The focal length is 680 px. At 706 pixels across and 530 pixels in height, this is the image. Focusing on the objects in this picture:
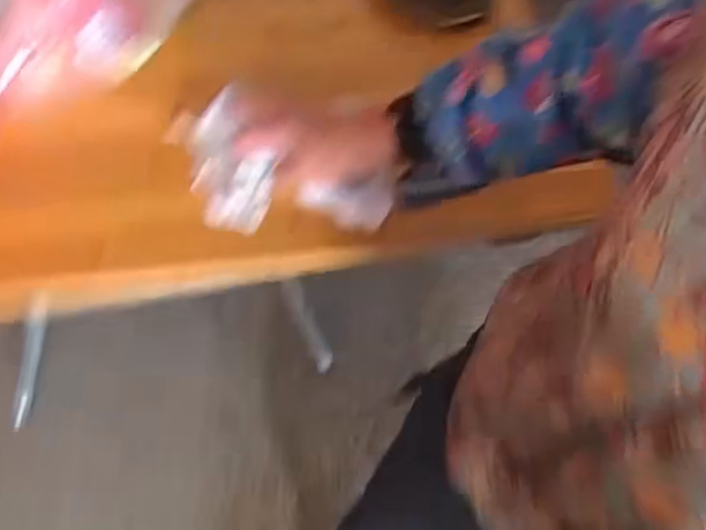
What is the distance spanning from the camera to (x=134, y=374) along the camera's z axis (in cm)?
122.8

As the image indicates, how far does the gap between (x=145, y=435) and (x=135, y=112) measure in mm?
767

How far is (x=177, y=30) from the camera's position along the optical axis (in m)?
0.645

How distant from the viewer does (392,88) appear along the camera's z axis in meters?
0.715

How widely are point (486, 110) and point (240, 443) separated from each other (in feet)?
3.086

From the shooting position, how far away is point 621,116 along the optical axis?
410mm

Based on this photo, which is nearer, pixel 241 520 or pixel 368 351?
pixel 241 520

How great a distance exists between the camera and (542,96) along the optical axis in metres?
0.445

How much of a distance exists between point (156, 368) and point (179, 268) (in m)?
0.720

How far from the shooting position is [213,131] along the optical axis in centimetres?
61.1

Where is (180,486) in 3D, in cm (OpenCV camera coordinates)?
(-31.3, 39.8, 122.9)

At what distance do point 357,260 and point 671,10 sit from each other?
0.339 metres

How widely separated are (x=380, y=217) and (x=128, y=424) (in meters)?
0.840

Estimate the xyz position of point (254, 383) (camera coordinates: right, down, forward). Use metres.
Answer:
(-0.186, 0.220, 1.268)

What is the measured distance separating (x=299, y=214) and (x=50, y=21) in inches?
10.52

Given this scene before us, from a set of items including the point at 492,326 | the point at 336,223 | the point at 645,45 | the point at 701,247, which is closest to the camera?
the point at 701,247

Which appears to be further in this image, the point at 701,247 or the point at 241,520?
the point at 241,520

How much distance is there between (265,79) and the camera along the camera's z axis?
2.254 ft

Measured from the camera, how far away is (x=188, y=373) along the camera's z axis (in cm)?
123.9

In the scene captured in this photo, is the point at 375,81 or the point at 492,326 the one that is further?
the point at 375,81

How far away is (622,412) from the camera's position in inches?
9.11

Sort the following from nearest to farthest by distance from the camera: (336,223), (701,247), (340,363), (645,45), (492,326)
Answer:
(701,247)
(645,45)
(492,326)
(336,223)
(340,363)

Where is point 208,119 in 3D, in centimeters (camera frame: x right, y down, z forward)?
(-13.4, -13.4, 61.3)
